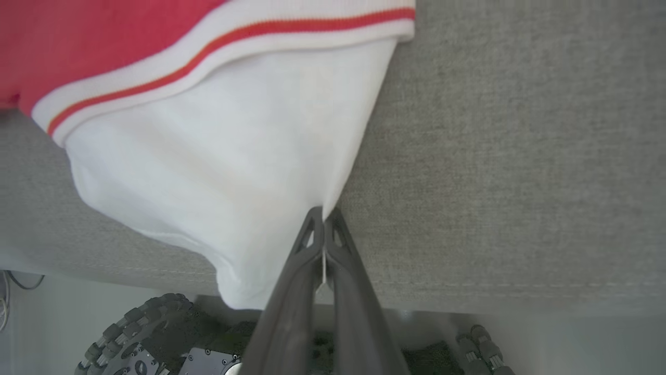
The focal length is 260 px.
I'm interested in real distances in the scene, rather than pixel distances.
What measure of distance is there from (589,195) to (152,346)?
48.2 centimetres

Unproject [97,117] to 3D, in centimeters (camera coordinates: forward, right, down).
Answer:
(10.0, -9.6, -2.8)

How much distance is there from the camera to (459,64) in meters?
0.075

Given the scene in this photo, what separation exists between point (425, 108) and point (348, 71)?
0.088 feet

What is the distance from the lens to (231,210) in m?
0.102

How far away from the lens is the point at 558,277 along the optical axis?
92 mm

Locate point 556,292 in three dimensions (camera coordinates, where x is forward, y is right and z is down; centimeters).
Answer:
(9.6, 8.7, 4.1)

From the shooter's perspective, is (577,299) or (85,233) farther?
(85,233)

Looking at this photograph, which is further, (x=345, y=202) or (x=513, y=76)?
(x=345, y=202)

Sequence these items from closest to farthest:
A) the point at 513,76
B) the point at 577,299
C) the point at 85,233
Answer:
the point at 513,76 < the point at 577,299 < the point at 85,233

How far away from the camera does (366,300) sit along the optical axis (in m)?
0.061

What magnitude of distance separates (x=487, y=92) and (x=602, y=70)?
0.100 feet

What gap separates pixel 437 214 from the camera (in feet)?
0.302

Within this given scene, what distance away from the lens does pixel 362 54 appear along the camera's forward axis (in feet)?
0.253

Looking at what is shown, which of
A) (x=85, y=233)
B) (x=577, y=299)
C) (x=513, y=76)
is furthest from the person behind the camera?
(x=85, y=233)

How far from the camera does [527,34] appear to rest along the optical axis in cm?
7.0

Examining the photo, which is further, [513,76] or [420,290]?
[420,290]

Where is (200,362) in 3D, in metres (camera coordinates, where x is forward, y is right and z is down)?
(0.337, -0.179, 0.239)

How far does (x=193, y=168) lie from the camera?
0.100 metres

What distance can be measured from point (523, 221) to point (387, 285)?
5.7 cm

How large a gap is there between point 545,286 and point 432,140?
7.4cm

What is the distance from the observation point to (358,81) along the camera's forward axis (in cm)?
7.9

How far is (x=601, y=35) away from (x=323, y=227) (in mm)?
97
